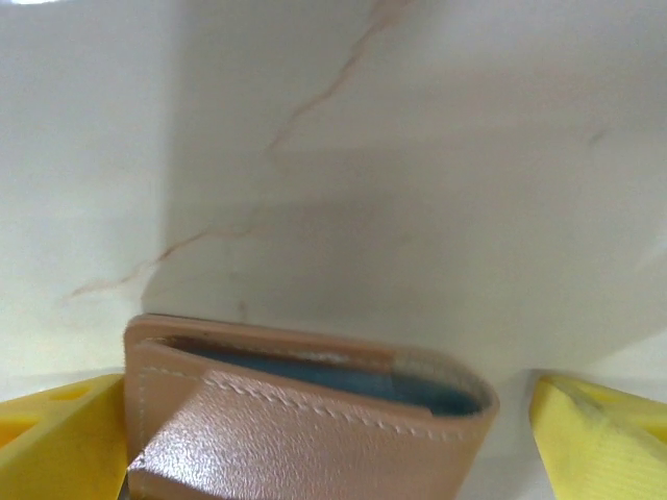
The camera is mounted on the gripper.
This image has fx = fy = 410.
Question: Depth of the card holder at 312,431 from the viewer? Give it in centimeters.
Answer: Depth: 7.8cm.

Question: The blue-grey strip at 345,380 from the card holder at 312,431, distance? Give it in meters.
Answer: Roughly 0.013m.

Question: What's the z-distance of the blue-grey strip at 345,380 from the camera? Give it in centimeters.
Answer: The blue-grey strip at 345,380 sits about 8.7cm away.

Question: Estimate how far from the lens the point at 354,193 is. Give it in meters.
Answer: Close to 0.075m.

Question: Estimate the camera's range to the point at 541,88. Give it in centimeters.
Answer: The camera is 6.6cm from the point at 541,88.

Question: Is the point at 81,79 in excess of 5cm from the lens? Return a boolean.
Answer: True

